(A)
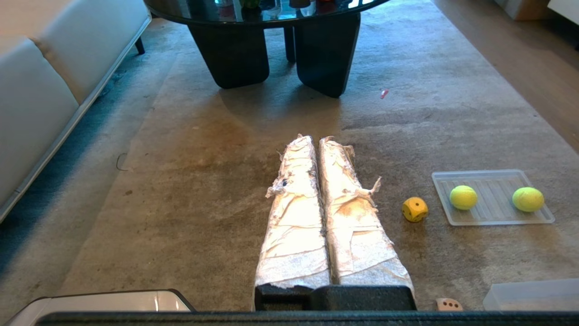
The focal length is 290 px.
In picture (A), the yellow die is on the right.
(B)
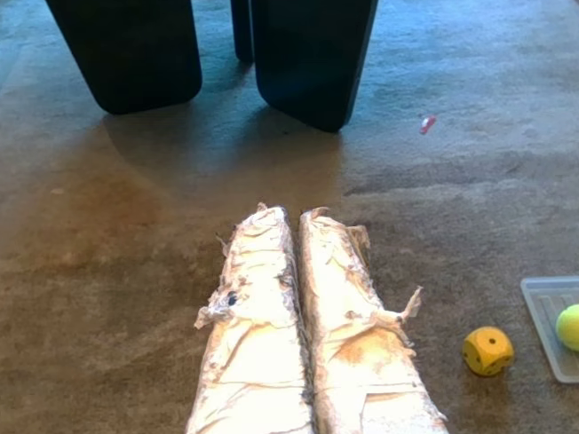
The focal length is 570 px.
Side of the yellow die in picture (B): right.
